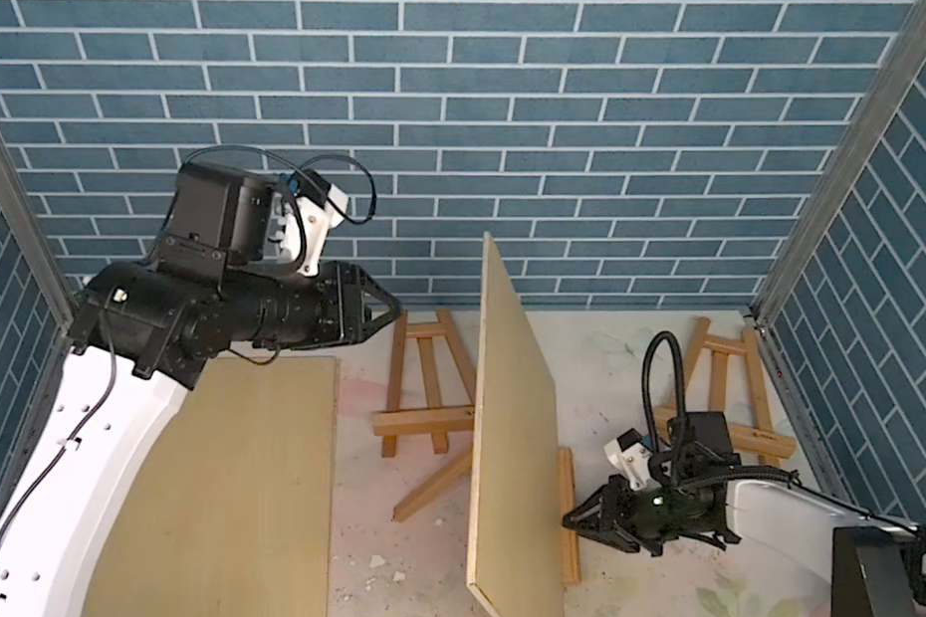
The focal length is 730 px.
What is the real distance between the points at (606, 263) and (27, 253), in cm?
92.2
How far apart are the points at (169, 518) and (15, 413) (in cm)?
33.8
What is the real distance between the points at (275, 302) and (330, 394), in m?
0.555
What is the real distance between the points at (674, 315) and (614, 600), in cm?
54.3
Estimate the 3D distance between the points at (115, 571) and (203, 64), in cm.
65.9
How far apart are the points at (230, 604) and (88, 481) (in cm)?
50.9
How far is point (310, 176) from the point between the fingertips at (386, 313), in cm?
14.2
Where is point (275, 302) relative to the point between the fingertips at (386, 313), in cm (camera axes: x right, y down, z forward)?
-8.5, 0.1, -11.6
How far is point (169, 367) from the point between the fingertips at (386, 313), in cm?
26.1
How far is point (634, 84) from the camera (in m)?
0.962
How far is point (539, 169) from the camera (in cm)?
105.9
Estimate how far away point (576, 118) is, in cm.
100.2
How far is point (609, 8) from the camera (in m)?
0.888
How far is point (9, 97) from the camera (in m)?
0.973
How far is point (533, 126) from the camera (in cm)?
100.4
